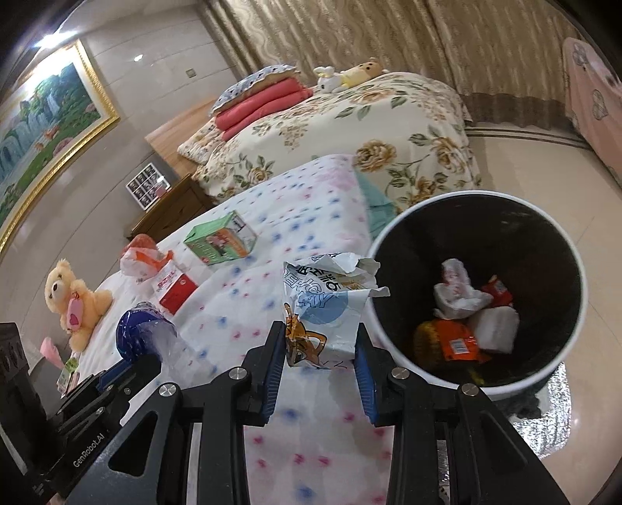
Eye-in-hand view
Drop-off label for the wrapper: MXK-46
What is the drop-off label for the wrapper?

The drop-off label for the wrapper is MXK-46.

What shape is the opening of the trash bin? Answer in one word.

Round

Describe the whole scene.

A black gripper holds a crumpled, mostly white and blue wrapper in a bedroom. On the left, a white sheet with colored spots has small packages and a teddy bear on it, and a bin with some trash inside stands on the right. Behind them is a bed with a floral cover, red folded bedding or pillows and soft toys, in front of patterned curtains.

Could you figure out which of the spot at (301, 370) and the spot at (330, 275) is farther away?

spot at (301, 370)

Estimate how far from the lens the spot at (256, 112) is. Use centimeters. Digits only.

113.3

Could you figure out which of the spot at (301, 336) and the orange-and-white wrapper at (144, 258) is farther away?

orange-and-white wrapper

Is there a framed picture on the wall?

Yes, a picture in a gold frame hangs on the wall.

